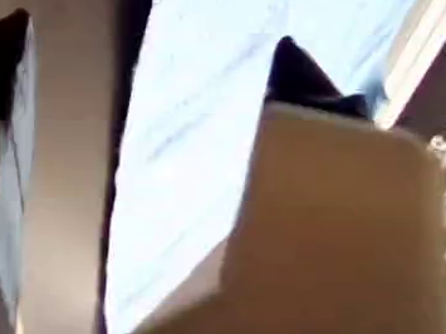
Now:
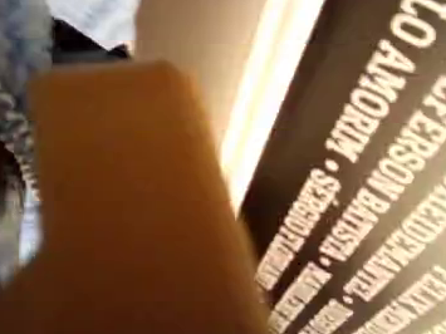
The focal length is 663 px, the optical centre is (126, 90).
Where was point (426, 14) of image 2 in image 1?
out of view
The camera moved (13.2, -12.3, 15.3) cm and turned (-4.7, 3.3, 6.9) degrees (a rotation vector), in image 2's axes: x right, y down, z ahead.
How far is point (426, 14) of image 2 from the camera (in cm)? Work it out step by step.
Same point in image 1: out of view, so can't triangulate
Depth by eye ≈ 41.6 cm
